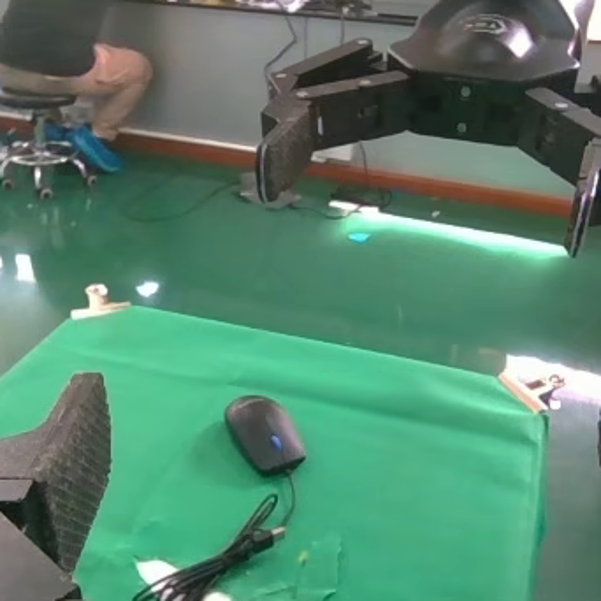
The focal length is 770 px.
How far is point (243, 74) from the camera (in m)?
3.336
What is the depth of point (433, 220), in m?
3.081
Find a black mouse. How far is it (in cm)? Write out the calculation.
Position in the image: (262, 431)
Edge pixels: (238, 447), (290, 421)
Span in the image = sqrt((290 - 238)**2 + (447 - 421)**2) = 58 px
Physical span ~ 5.8 cm
Distance = focal length * physical span / span in the image = 770 * 5.8 / 58 = 77.0 cm
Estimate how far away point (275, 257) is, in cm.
279.8
